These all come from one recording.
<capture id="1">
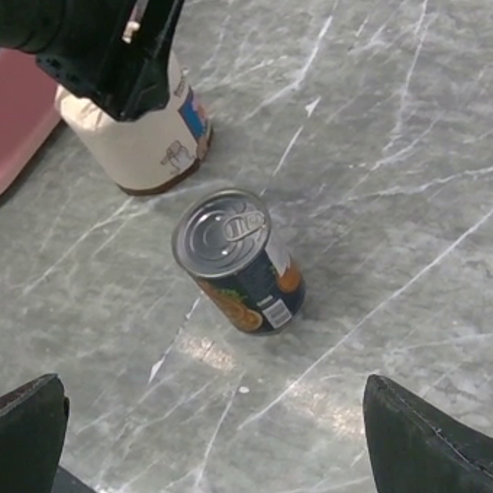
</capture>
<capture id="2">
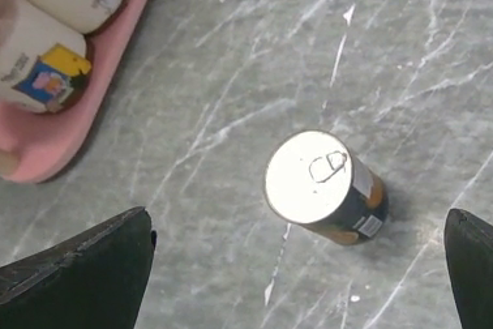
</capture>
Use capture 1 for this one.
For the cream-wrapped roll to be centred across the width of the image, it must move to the right.
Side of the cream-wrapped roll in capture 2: left.
